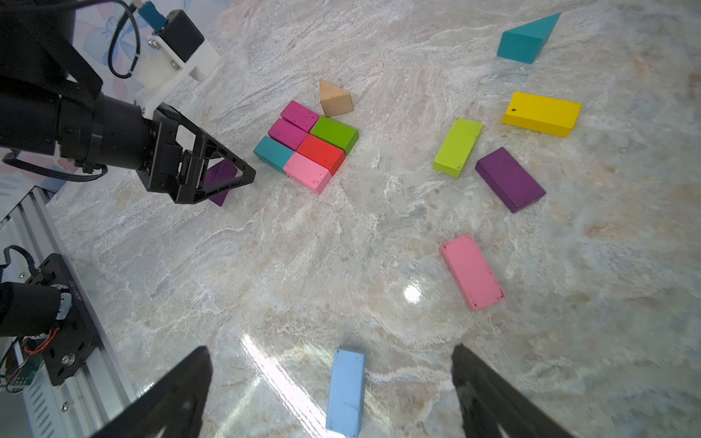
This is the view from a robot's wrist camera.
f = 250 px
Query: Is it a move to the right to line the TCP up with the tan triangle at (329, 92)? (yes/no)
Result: No.
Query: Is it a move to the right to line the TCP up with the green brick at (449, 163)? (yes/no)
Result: Yes.
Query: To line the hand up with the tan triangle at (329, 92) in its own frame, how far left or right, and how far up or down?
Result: Left 10 millimetres and up 83 millimetres.
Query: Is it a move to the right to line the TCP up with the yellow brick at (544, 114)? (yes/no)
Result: Yes.
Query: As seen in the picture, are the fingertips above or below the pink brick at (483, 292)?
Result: Below.
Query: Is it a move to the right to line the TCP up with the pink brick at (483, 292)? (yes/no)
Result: Yes.
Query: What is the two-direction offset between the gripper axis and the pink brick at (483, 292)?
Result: Right 129 millimetres and down 63 millimetres.
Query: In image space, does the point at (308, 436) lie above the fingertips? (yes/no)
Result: No.
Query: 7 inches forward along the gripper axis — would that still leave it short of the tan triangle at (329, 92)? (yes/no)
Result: Yes.
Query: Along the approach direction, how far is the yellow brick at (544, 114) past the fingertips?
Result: 214 millimetres.
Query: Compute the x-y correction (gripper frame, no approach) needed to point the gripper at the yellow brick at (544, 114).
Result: Right 217 millimetres and up 64 millimetres.
